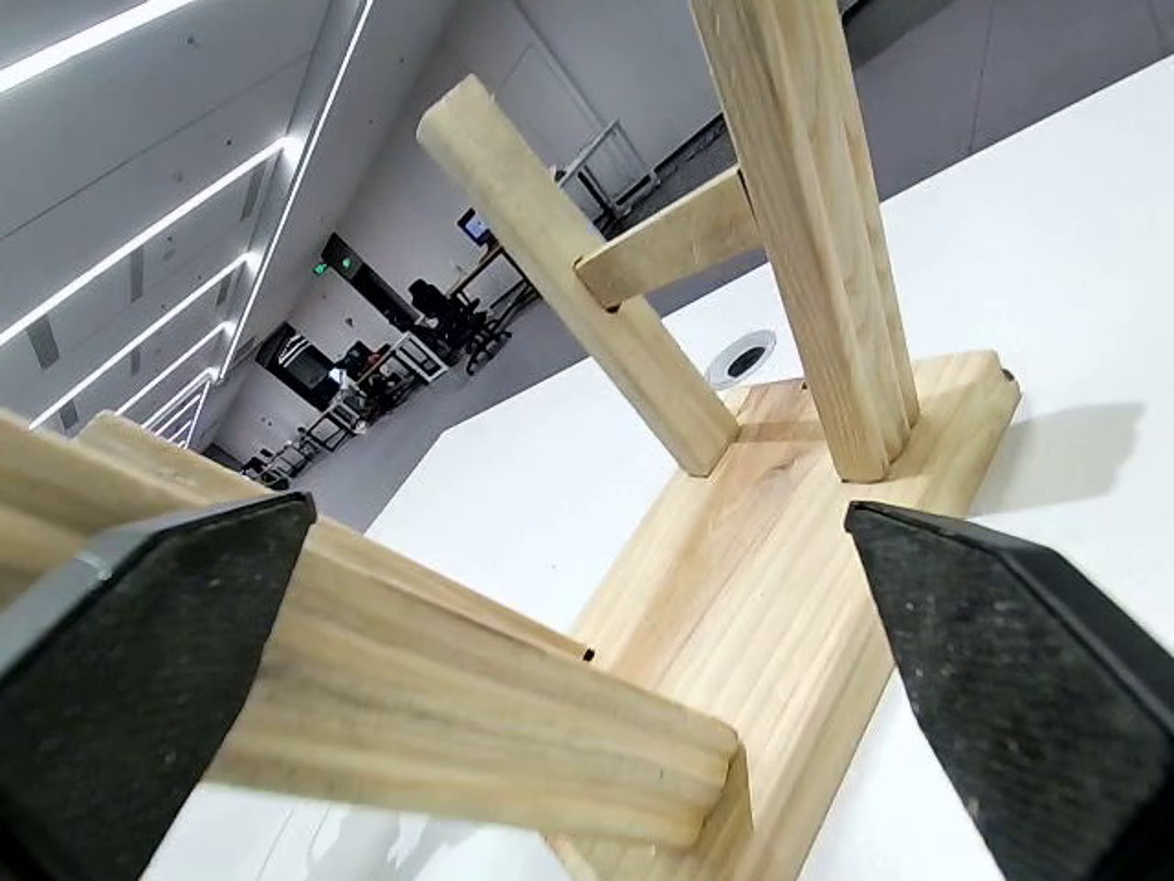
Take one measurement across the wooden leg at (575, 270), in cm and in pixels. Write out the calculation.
True span ≈ 20.4 cm
Opposite edges: (441, 101), (721, 455)
Span in pixels = √((721 − 441)² + (455 − 101)²) = 451 px
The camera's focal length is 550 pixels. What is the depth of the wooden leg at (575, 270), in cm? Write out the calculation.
Distance from the camera = focal length × true span / span in pixels = 550 × 20.4 / 451 = 24.9 cm
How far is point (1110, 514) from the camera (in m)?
0.161
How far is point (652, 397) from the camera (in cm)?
27.1
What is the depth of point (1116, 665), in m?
0.050
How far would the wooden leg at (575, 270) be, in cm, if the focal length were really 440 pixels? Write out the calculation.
Distance from the camera = focal length × true span / span in pixels = 440 × 20.4 / 451 = 19.9 cm
